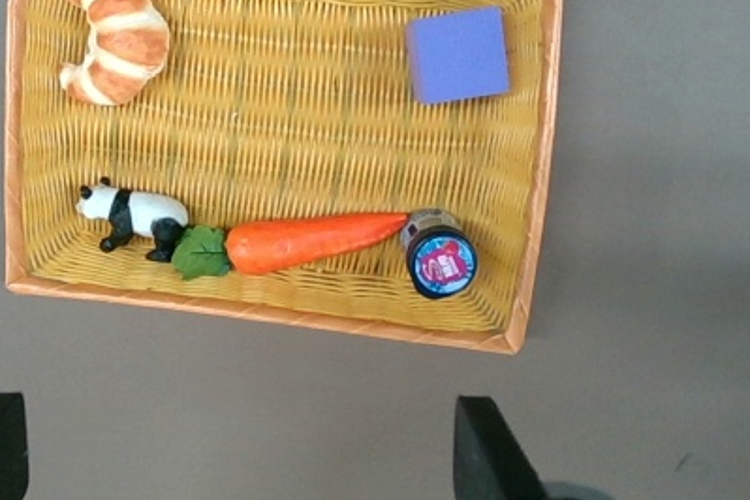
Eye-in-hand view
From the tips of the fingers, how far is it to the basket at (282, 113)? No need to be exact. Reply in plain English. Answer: The distance from the fingertips to the basket at (282, 113) is 0.43 m.
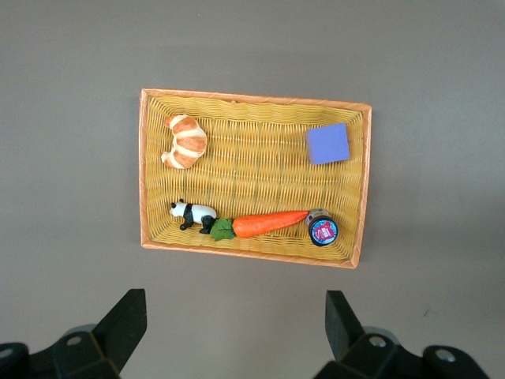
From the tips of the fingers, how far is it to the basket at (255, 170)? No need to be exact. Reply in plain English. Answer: The distance from the fingertips to the basket at (255, 170) is 0.43 m.
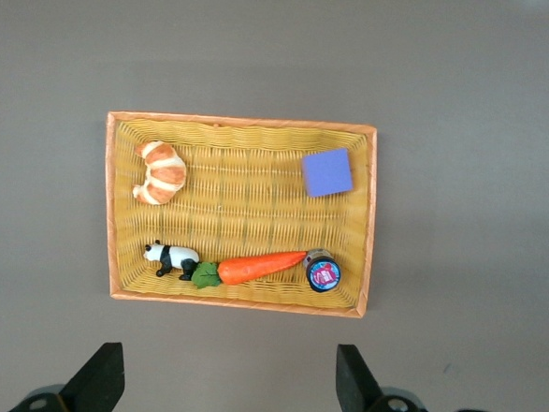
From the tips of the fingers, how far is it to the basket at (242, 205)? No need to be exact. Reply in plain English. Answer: The distance from the fingertips to the basket at (242, 205) is 0.44 m.
